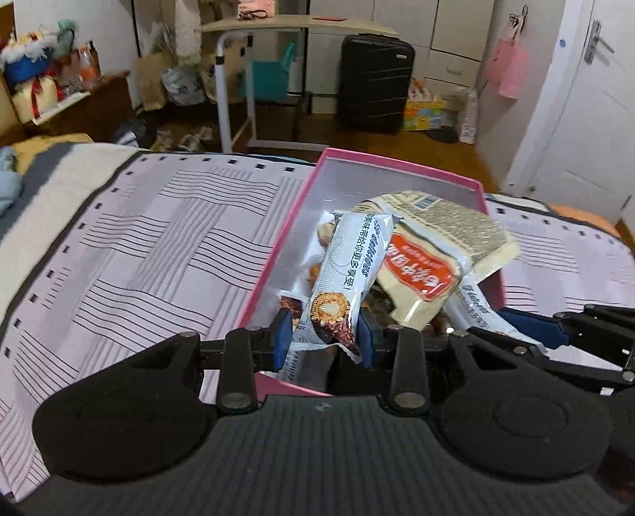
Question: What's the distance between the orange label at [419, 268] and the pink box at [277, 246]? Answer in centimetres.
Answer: 12.0

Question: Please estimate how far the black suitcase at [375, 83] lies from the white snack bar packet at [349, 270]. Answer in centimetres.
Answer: 145.7

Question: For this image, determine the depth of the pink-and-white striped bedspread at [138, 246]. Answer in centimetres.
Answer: 37.2

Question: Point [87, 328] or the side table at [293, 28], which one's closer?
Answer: point [87, 328]

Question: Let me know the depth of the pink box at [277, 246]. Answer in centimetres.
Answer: 25.5

